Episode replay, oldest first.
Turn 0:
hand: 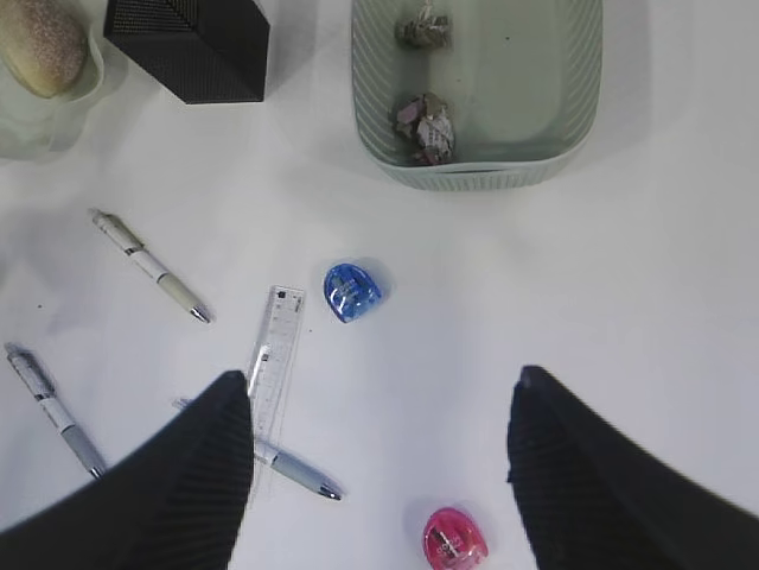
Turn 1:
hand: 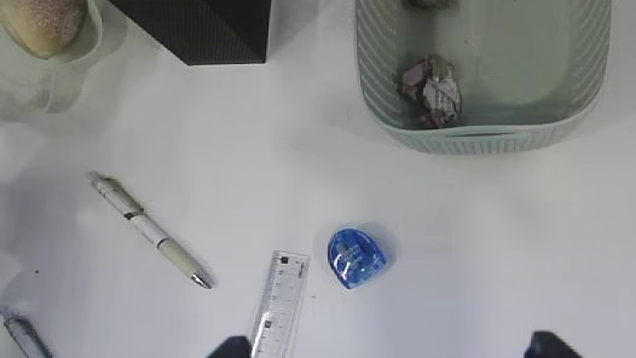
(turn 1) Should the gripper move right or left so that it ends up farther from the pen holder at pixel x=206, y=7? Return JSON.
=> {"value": "right"}
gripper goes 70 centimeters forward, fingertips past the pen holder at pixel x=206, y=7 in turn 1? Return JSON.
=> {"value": true}
